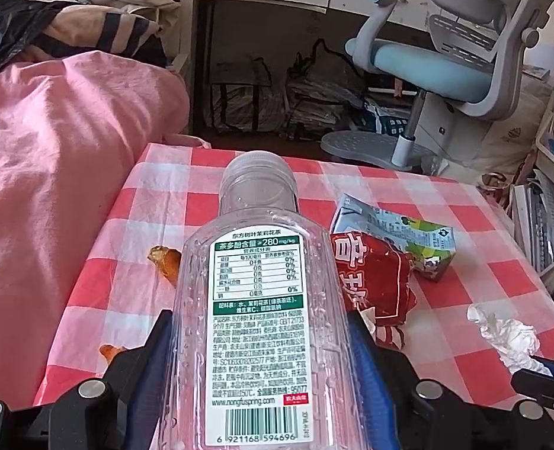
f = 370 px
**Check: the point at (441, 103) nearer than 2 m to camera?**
Yes.

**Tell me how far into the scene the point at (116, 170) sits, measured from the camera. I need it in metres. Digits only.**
0.398

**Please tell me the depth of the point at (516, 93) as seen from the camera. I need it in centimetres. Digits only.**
66.4

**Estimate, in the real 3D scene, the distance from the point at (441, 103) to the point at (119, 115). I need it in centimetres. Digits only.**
111.0

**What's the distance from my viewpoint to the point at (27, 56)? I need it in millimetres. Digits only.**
475

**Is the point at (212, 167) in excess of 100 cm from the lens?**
No.

